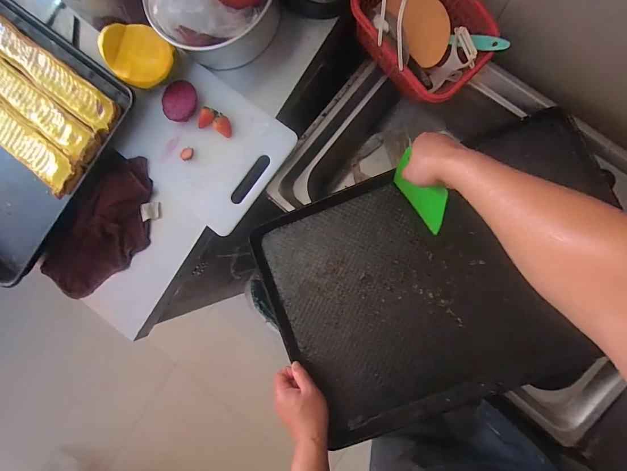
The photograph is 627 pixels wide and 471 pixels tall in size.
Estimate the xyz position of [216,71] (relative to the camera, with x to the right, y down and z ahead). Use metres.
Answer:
(-0.169, -0.285, 0.551)

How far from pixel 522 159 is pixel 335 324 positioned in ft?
1.464

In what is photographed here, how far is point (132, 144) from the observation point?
54.5 cm

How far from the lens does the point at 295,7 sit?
523 mm

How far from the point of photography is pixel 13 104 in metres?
0.576

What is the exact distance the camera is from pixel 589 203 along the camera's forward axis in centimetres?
27.4

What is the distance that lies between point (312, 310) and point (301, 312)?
0.069 ft

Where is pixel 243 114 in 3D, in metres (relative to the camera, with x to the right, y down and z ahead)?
(-0.115, -0.199, 0.521)

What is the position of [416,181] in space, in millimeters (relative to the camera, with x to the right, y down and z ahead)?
(145, -76, 446)

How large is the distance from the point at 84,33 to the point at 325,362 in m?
0.776

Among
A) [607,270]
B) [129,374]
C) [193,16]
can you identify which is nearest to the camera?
[607,270]

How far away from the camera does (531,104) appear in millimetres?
560

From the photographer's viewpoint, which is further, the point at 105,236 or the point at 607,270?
the point at 105,236

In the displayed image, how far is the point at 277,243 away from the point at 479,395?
41.9 centimetres

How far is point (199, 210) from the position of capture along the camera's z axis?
1.750 ft

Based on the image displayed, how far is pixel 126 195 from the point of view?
541mm

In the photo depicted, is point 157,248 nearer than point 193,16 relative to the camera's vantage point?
No

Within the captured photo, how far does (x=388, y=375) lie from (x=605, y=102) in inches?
23.92

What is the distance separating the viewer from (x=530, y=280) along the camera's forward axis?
1.038ft

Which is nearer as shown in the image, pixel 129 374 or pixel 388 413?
pixel 388 413

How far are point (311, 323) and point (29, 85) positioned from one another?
2.194 feet

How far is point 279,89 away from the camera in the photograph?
2.036 feet

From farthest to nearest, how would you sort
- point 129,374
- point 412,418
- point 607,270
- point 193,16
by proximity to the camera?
1. point 129,374
2. point 412,418
3. point 193,16
4. point 607,270
